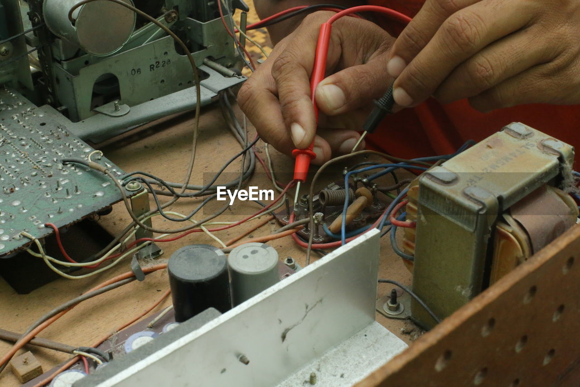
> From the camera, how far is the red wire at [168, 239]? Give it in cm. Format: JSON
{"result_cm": 59.6}
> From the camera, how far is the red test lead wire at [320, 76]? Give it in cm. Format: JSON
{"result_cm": 65.3}
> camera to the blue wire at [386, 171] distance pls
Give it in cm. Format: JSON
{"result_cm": 61.3}
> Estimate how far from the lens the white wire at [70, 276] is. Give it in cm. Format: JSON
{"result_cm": 56.1}
